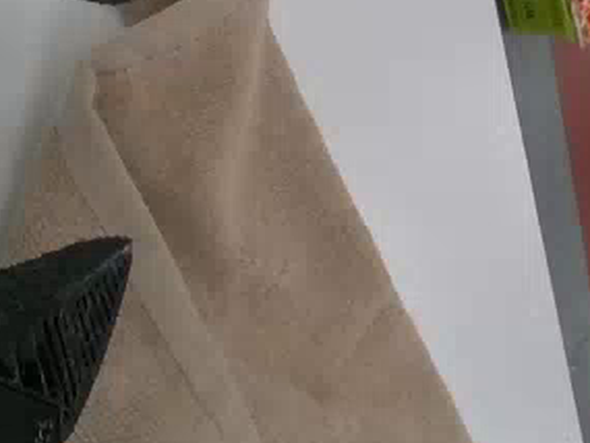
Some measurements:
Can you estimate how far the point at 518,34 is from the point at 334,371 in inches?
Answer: approx. 69.9 inches
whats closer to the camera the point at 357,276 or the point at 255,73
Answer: the point at 255,73
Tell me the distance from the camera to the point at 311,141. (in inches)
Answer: approx. 14.1 inches
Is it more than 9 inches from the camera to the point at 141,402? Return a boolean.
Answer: true
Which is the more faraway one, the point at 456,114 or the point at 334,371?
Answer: the point at 456,114
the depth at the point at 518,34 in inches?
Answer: approx. 77.9 inches
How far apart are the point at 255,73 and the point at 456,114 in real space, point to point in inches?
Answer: approx. 6.9 inches
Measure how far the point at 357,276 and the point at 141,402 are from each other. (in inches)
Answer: approx. 4.9 inches
